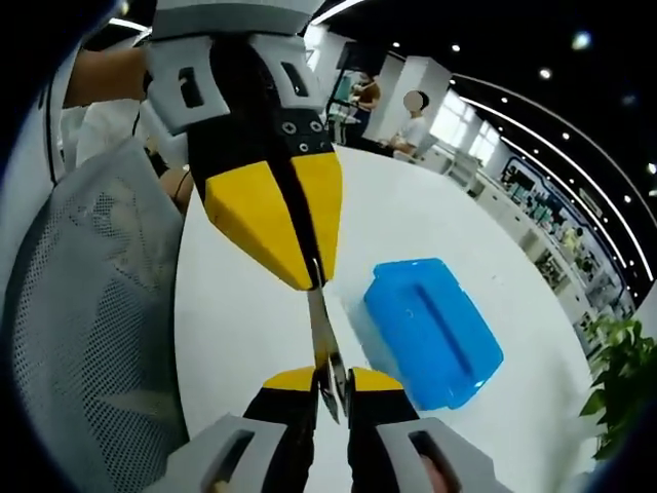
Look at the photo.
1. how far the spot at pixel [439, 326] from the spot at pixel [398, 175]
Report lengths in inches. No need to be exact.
Approximately 23 in.
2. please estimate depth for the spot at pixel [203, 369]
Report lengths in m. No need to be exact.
Around 0.15 m.
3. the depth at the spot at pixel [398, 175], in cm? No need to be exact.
Maybe 68 cm.
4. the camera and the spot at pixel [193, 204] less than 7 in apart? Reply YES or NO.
NO.
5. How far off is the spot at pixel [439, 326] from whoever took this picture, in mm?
It's about 255 mm away.
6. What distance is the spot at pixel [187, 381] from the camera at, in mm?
About 133 mm from the camera.
